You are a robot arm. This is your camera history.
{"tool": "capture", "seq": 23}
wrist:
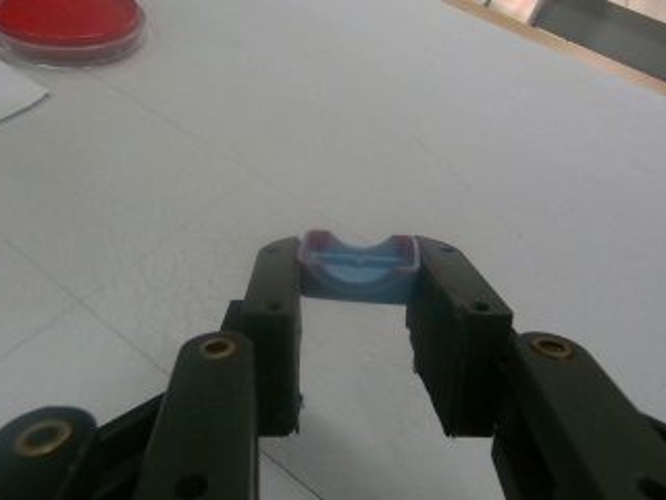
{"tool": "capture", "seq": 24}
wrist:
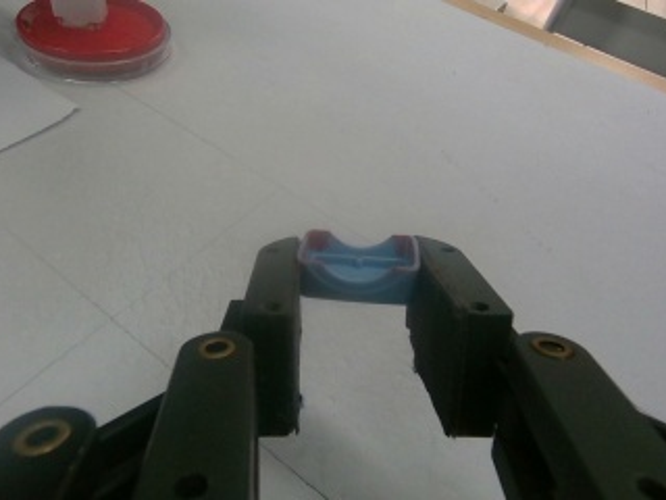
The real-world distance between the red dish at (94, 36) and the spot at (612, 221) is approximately 287 mm.
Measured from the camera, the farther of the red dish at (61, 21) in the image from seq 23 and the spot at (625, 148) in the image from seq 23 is the spot at (625, 148) in the image from seq 23.
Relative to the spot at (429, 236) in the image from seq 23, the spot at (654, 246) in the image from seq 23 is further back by 31 mm.
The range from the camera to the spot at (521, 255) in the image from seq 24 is 207 mm.
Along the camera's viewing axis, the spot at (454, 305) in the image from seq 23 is 73 mm out.
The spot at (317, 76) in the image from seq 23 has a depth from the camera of 270 mm.
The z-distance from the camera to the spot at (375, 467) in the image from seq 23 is 134 mm.
